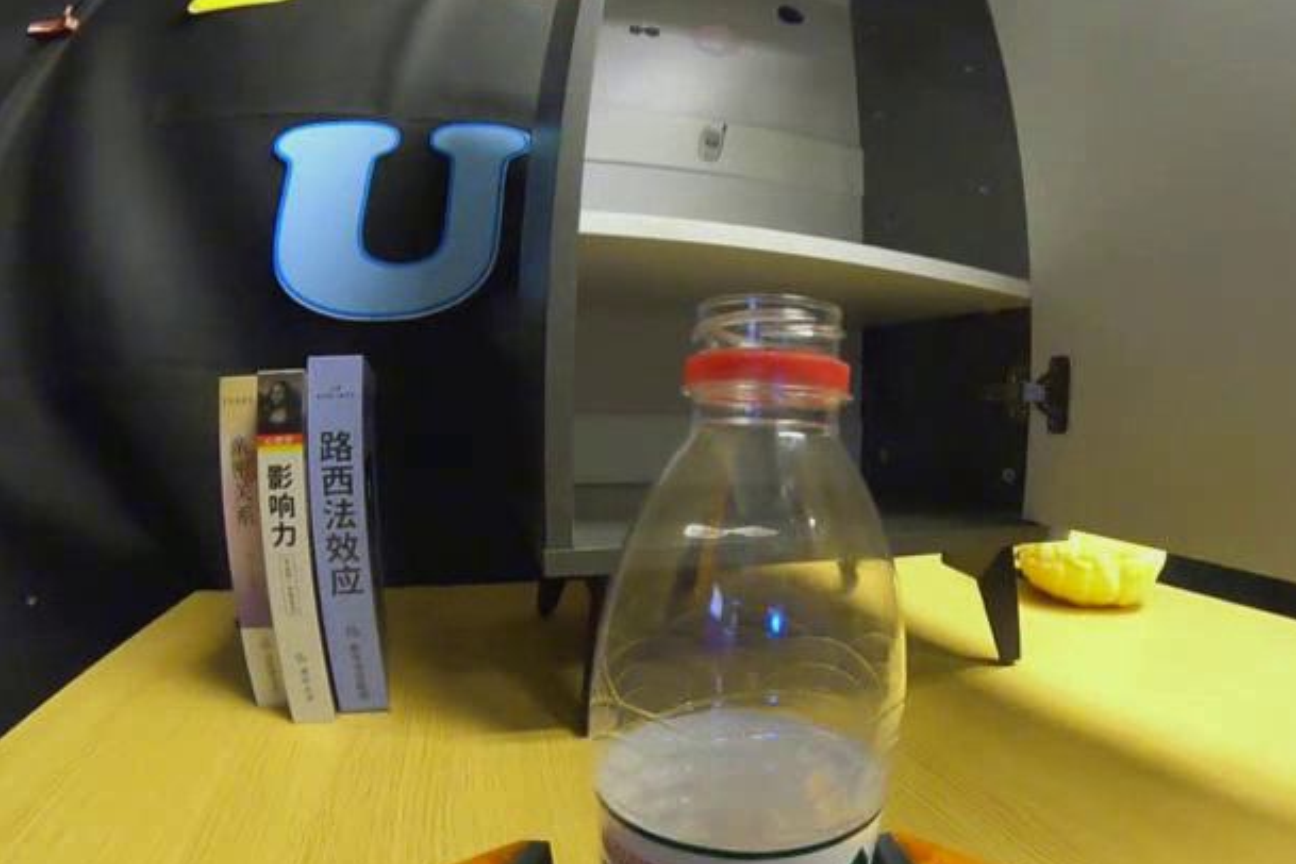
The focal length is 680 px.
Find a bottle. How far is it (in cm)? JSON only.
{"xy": [743, 686], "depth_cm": 11.4}
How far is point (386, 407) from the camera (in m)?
0.666
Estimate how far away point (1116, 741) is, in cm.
38.0
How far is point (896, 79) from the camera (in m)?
0.595
